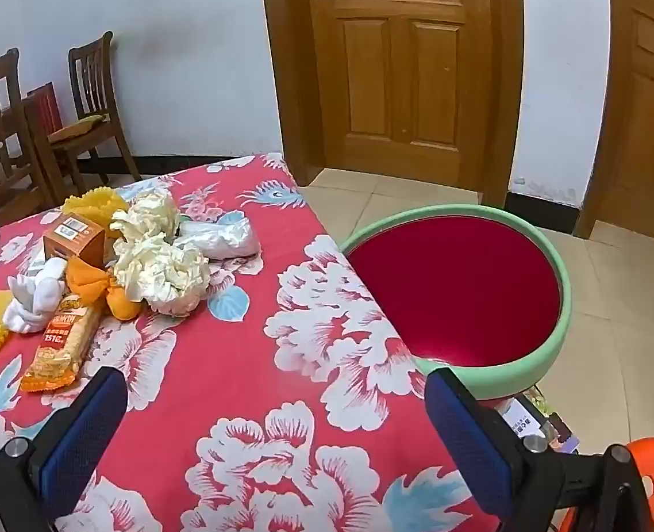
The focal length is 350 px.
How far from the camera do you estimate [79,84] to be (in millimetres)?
1486

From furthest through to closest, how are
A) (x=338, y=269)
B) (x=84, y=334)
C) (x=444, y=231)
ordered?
(x=444, y=231) > (x=338, y=269) > (x=84, y=334)

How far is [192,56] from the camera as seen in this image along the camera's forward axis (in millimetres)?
1348

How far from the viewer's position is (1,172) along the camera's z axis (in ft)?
2.586

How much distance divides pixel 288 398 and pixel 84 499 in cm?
13.9

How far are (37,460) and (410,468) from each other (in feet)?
0.544

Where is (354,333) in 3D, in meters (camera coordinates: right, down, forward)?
(0.019, 0.045, 0.233)

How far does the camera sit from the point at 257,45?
1.251 meters

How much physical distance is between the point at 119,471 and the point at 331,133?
166.0cm

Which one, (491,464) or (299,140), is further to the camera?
(299,140)

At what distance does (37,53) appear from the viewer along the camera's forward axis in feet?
4.817

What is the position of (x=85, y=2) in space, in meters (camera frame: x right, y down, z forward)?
(-1.281, -1.518, 1.211)

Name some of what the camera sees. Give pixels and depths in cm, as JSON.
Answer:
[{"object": "green-rimmed red basin", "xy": [460, 291], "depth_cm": 44.7}]

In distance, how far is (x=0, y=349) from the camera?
0.209 meters

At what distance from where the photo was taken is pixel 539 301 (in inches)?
12.90

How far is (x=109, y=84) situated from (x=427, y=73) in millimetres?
1565

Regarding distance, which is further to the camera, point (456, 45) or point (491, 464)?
point (456, 45)

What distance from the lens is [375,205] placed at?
1.446 meters
